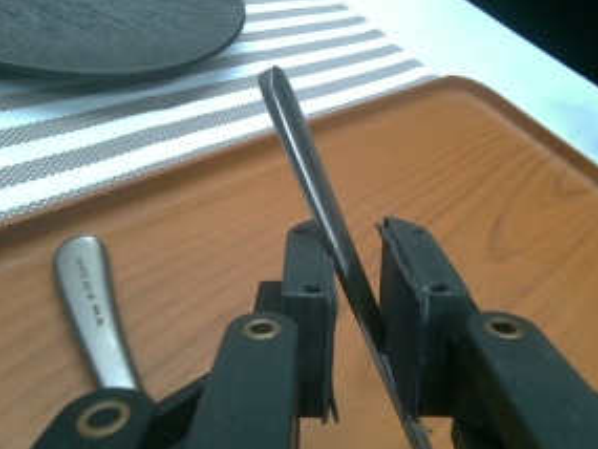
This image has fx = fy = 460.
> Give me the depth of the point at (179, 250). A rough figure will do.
18 cm.
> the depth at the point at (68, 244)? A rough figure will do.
16 cm.
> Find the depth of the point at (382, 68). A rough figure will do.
35 cm.
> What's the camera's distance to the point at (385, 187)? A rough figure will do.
25 cm.
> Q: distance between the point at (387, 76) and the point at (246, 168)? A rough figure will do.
17 cm.
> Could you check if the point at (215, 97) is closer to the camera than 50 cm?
Yep.
